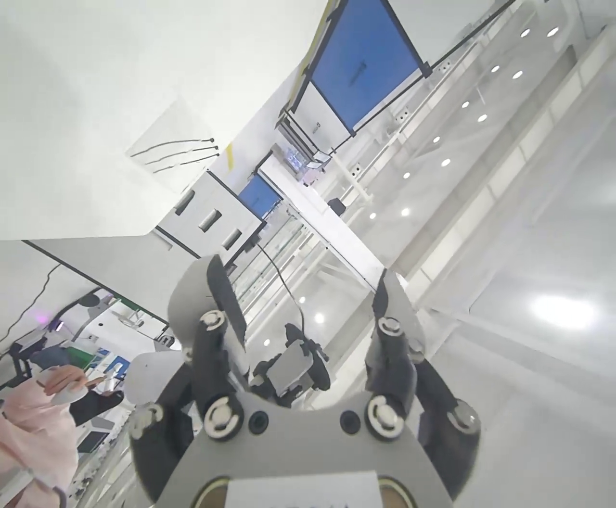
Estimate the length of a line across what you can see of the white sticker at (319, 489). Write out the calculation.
Physical size ≈ 3.3 cm
Opposite edges: (227, 489), (378, 489)
Size in pixels = 378 − 227 = 151 px
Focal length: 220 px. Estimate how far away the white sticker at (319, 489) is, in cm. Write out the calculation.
Distance from the camera = focal length × physical size / size in pixels = 220 × 3.3 / 151 = 4.8 cm
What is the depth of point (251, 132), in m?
2.993
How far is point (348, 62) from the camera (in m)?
2.349
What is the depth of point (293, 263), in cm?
495.7
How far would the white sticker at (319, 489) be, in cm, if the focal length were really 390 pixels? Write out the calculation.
Distance from the camera = focal length × physical size / size in pixels = 390 × 3.3 / 151 = 8.5 cm
